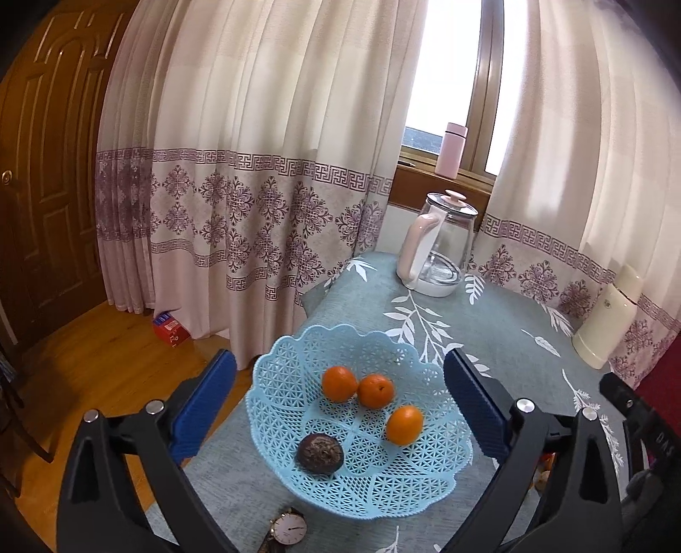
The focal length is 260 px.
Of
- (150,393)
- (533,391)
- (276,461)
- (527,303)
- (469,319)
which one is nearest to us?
(276,461)

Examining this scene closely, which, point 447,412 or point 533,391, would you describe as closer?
point 447,412

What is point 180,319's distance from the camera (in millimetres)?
1143

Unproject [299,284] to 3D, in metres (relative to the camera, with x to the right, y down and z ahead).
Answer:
(-0.123, 0.017, 0.831)

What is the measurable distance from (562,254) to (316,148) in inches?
30.07

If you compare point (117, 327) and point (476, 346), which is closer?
point (476, 346)

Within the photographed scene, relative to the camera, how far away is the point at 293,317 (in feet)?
2.996

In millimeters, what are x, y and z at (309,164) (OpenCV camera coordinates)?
(-82, -325, 692)

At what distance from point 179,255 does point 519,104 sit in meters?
1.339

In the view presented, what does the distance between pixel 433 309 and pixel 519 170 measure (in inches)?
16.72

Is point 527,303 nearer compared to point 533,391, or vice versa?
point 533,391

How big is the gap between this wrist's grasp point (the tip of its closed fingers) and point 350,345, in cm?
17.7

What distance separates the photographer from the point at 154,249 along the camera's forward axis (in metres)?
0.945

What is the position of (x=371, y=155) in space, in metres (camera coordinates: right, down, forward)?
(0.087, -0.318, 0.617)

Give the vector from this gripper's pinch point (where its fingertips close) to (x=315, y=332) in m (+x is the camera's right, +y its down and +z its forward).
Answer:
(-0.024, 0.023, 0.151)

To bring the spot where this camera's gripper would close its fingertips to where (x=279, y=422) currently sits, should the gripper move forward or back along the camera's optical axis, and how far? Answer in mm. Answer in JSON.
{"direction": "forward", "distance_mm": 79}

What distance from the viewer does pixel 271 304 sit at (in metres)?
0.861

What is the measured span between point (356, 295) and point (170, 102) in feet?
3.373

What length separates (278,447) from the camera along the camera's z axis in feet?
0.592

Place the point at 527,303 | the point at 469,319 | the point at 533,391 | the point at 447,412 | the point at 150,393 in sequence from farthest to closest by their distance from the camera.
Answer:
the point at 150,393, the point at 527,303, the point at 469,319, the point at 533,391, the point at 447,412

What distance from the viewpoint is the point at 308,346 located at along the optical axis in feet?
0.907

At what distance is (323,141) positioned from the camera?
62.9cm

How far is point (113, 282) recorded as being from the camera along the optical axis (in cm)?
104.1

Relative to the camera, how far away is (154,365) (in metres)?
0.958

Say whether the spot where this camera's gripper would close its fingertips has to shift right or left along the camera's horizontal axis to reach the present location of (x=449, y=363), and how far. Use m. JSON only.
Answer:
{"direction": "right", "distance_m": 0.050}

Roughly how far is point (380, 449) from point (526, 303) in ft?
1.860

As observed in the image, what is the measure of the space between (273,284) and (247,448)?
65.9cm
